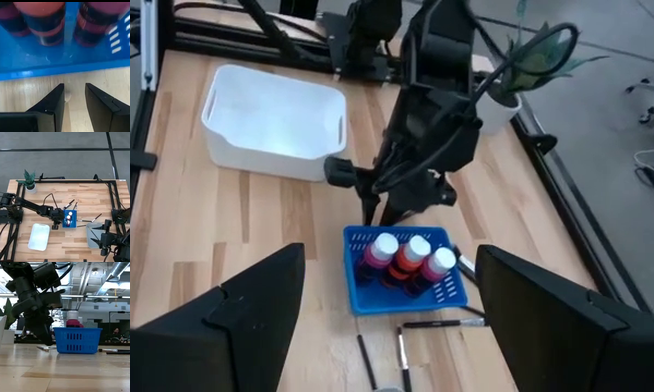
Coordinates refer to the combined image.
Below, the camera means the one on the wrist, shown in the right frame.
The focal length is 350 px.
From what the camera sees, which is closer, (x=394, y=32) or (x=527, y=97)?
(x=394, y=32)

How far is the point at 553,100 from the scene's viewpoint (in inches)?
118.62

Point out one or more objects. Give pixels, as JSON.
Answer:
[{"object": "blue rack", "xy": [360, 293]}]

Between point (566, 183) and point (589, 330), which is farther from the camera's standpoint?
point (566, 183)

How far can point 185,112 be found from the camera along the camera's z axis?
0.529m

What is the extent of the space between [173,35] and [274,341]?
0.689 meters

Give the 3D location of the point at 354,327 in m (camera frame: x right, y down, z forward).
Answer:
(-0.048, 0.167, 0.446)

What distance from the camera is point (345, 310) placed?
453 mm

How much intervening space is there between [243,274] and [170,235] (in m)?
0.419

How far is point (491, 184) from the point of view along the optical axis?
2.313 feet

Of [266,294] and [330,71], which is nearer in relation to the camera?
[266,294]

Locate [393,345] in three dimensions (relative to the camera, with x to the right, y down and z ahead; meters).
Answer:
(0.001, 0.192, 0.452)

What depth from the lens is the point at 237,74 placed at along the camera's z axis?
493mm

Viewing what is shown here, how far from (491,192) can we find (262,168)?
422 mm

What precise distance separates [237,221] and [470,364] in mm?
365

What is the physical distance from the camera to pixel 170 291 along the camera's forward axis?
383 mm

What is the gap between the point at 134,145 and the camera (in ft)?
1.527

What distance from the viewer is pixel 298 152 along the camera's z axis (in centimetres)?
56.6
